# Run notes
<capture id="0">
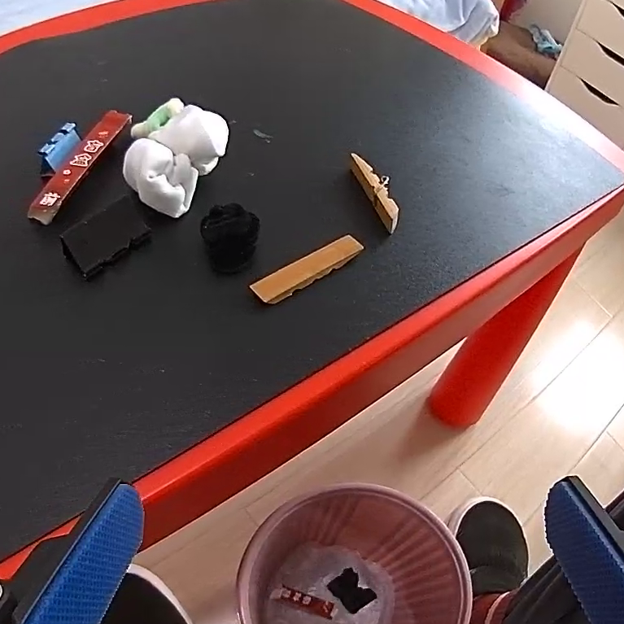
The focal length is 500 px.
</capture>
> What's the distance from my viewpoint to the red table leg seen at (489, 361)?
61.2 cm
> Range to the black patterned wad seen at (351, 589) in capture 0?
56.5 cm
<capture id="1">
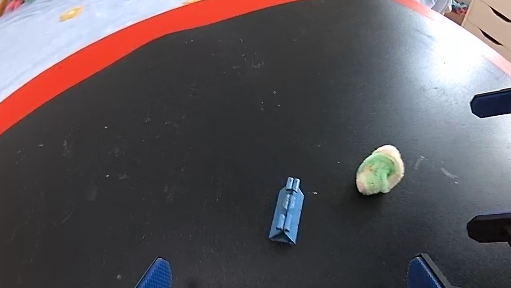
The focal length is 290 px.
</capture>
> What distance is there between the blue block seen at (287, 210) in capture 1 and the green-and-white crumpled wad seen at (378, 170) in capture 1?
6.4 cm
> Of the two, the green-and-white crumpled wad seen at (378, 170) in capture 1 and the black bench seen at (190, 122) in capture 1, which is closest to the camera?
The green-and-white crumpled wad
